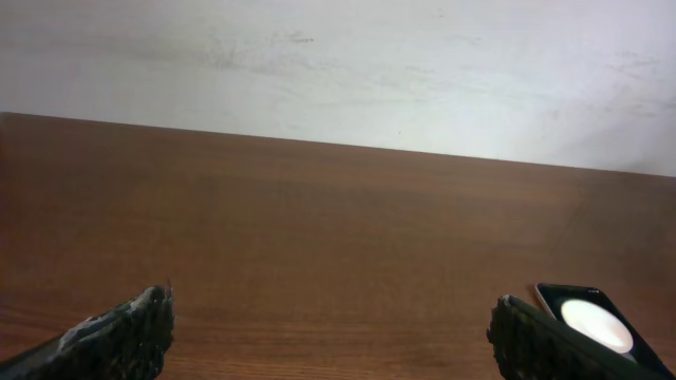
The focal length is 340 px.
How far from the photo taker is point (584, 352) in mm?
65

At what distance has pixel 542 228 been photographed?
1.526ft

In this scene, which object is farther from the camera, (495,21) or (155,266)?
(495,21)

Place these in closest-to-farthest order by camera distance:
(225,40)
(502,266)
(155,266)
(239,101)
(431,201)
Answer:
(155,266) → (502,266) → (431,201) → (225,40) → (239,101)

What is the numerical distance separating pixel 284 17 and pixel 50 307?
0.465 metres

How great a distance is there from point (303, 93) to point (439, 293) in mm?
396

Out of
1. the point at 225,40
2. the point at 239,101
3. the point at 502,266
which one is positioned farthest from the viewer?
the point at 239,101

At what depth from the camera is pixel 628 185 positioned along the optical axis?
61.9 centimetres

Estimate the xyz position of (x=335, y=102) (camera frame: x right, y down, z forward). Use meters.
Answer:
(-0.005, -0.151, 0.593)

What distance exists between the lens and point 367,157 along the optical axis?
60.1 cm

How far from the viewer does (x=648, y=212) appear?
0.536m

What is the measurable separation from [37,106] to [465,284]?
74.4 centimetres

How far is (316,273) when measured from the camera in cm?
34.9

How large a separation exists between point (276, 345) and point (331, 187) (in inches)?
10.37

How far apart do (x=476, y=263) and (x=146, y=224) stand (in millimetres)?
380

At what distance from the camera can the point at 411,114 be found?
0.604 meters

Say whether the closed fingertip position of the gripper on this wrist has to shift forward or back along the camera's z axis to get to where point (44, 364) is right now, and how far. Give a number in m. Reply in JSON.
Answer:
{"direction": "back", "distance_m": 0.038}

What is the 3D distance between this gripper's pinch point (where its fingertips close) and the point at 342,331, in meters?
0.217

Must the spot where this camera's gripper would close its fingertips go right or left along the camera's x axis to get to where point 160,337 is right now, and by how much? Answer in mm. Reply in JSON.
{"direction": "left", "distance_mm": 46}

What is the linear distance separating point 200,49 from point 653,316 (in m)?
0.680

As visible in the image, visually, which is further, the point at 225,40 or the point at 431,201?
the point at 225,40

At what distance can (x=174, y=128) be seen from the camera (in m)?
0.617

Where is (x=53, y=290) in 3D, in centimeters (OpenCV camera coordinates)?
(-25.0, 8.8, 29.8)

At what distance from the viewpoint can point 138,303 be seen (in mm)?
82

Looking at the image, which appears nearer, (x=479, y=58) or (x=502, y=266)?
(x=502, y=266)

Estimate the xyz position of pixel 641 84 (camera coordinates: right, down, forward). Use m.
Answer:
(0.515, -0.179, 0.577)

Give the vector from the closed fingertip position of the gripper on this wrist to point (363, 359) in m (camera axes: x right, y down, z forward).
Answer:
(0.021, 0.102, 0.179)
